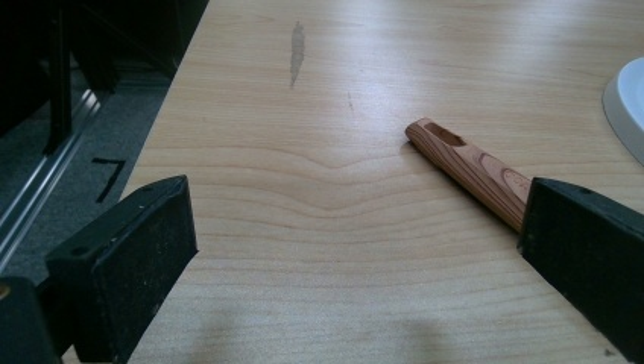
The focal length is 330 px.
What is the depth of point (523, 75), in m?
0.23
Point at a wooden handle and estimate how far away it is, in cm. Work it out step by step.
Pixel: (497, 185)
Endpoints: (460, 183), (485, 152)
Apparent span = √((485 − 460)² + (183 − 152)²) = 40 px
Real span ≈ 1.9 cm
Distance from the camera = focal length × real span ÷ apparent span = 330 × 1.9 ÷ 40 = 15.7 cm
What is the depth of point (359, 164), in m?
0.16
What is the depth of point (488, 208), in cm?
15.1
